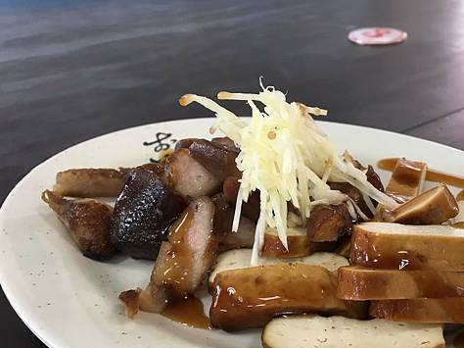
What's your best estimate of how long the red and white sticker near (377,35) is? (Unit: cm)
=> ~5.0 cm
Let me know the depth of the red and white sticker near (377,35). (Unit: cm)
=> ~88.5 cm
